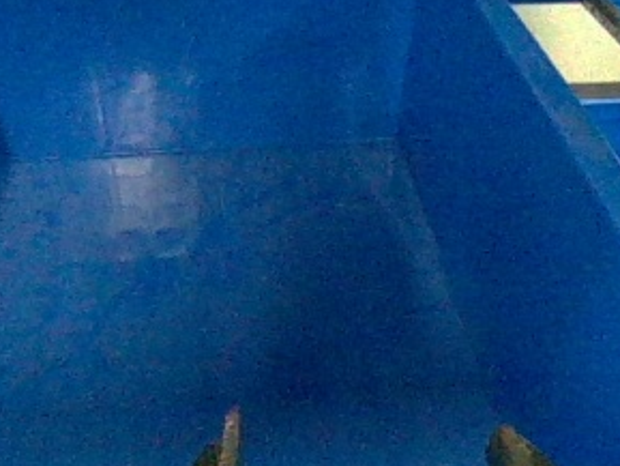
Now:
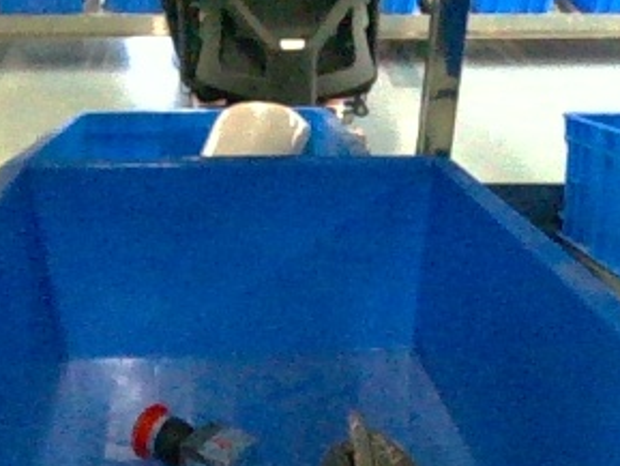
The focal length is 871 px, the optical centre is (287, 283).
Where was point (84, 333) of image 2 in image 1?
[27, 135]
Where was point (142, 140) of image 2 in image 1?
out of view
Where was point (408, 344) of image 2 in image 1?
[392, 136]
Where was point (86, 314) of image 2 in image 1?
[29, 112]
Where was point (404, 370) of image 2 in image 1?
[385, 170]
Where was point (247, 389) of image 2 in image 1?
[211, 197]
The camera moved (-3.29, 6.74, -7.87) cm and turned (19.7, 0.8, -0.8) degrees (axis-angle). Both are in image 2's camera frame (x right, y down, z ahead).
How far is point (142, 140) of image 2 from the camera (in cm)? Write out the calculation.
Same point in image 1: out of view, so can't triangulate
Depth ~ 109.1 cm
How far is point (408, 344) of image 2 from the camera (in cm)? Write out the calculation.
Same point in image 1: (392, 136)
Lens distortion: small
Corrected for the turn = (392, 136) rotated by (-19.7, -0.8, 0.8) degrees = (380, 440)
Shift in y = 440 - 344 = 96 px
Pixels from centre = 440 - 283 = 157 px
Depth = (focal length * move down - pixels from centre * move ahead) / shift = (871 * 6.74 - 157 * (-7.87)) / 96 = (5870.54 - (-1235.59)) / 96 = 7106.13 / 96 = 74.0 cm
